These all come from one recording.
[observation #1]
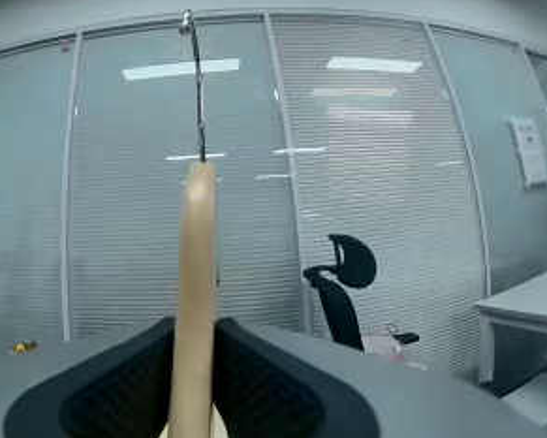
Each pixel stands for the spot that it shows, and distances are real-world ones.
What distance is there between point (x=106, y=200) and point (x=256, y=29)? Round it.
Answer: Just about 118 cm.
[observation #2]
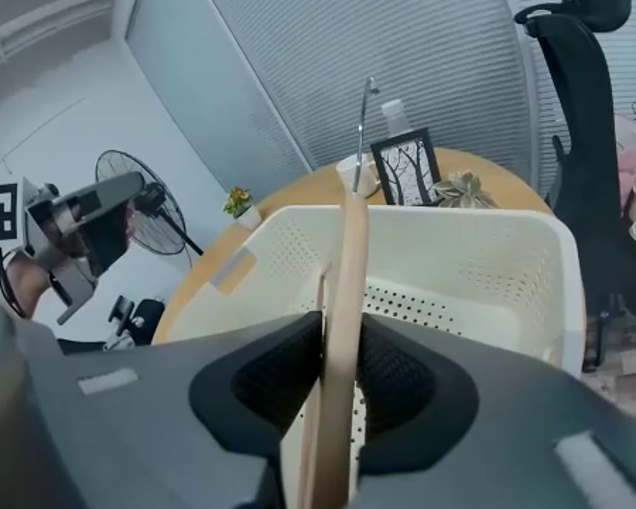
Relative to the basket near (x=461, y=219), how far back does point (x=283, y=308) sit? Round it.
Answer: Point (x=283, y=308) is 21 cm farther back.
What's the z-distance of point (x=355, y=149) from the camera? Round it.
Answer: Roughly 90 cm.
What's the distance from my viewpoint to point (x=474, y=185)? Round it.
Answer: Looks like 26 cm.
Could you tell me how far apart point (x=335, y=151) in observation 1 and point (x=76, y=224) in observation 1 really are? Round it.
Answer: They're about 125 cm apart.
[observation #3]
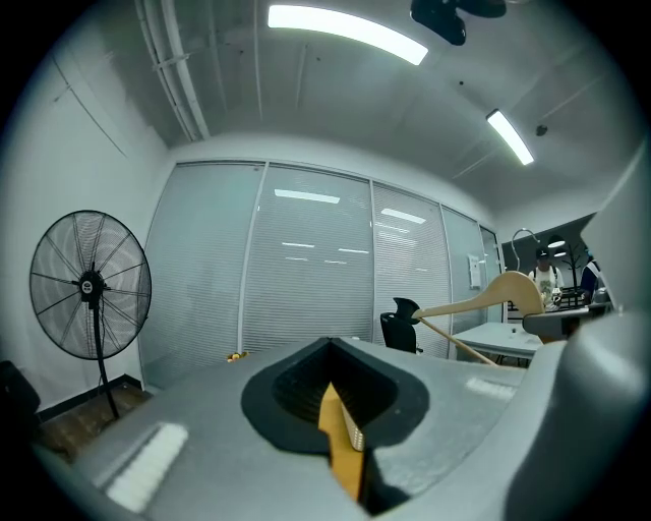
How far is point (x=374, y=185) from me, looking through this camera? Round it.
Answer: Roughly 150 cm from the viewpoint.
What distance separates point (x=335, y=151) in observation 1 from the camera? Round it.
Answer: It's 134 cm away.
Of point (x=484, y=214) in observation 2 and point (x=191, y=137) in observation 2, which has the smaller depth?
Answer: It looks like point (x=484, y=214) in observation 2 is nearer.
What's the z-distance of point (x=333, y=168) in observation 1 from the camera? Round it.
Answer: 133 cm or so.
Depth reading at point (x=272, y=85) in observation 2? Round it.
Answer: Approximately 82 cm.
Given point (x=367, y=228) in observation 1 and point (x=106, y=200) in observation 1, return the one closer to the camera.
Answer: Going with point (x=106, y=200) in observation 1.
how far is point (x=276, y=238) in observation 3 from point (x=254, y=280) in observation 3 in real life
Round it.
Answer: About 37 cm apart.
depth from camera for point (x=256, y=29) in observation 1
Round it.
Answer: 133 cm or so.
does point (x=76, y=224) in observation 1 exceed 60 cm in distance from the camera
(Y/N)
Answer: Y
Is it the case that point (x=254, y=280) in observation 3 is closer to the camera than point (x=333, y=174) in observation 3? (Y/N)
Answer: Y
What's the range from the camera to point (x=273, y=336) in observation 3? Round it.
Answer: Roughly 105 cm.
